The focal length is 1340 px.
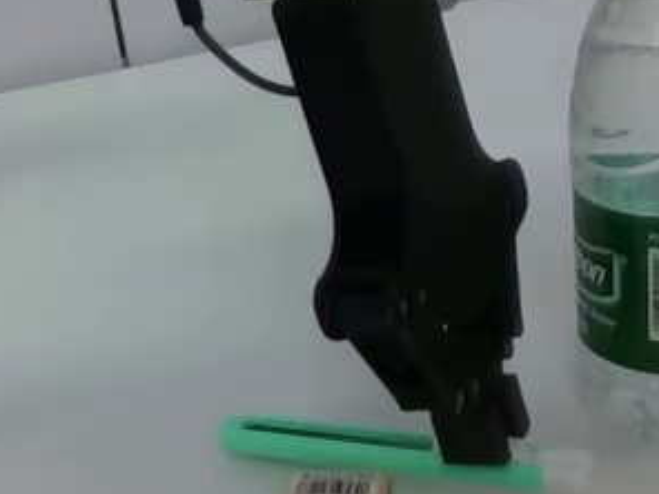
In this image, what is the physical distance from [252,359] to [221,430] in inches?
1.96

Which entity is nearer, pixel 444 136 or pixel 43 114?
pixel 444 136

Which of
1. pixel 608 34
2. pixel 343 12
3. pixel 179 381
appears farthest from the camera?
pixel 179 381

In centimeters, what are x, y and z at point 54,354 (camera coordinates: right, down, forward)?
(-10.7, 4.2, 52.0)

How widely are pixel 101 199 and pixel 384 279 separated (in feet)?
1.045

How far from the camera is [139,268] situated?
1.903 ft

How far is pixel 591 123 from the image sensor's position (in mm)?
392

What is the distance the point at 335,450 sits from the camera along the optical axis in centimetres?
43.7

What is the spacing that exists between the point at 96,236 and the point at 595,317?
0.270 metres

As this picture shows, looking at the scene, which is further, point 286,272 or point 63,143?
point 63,143

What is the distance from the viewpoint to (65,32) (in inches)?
32.33

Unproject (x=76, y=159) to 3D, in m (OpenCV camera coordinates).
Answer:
(-0.133, -0.046, 0.703)

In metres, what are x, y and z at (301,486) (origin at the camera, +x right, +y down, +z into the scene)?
(-0.008, 0.072, 0.408)

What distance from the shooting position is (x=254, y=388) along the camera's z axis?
484mm

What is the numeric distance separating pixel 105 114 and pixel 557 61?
0.254 m

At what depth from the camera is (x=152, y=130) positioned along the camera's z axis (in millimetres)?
727

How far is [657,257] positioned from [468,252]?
64mm

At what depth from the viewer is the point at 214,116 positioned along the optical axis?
2.409 ft

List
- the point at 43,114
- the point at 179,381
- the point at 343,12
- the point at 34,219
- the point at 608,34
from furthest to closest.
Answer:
the point at 43,114 → the point at 34,219 → the point at 179,381 → the point at 608,34 → the point at 343,12

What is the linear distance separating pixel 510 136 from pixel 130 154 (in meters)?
0.195

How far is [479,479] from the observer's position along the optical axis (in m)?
0.415

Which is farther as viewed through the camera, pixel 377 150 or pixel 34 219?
pixel 34 219

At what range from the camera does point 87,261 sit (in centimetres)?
59.2
